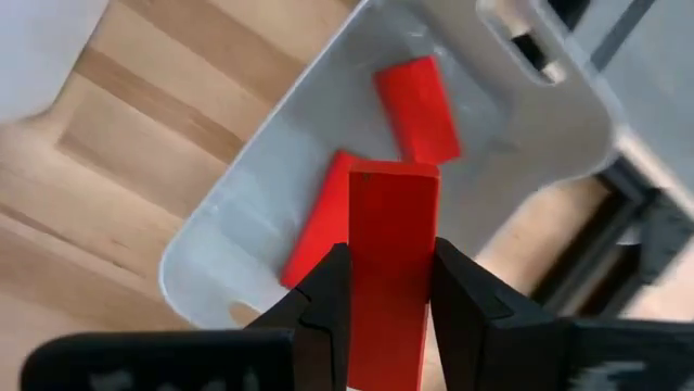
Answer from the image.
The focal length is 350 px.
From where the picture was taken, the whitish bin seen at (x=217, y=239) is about 8.8 inches away.
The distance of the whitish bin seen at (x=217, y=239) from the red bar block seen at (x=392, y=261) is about 6.3 inches.
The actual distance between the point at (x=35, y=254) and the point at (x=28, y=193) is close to 1.4 inches.
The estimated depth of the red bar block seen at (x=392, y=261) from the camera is 3.7 inches.
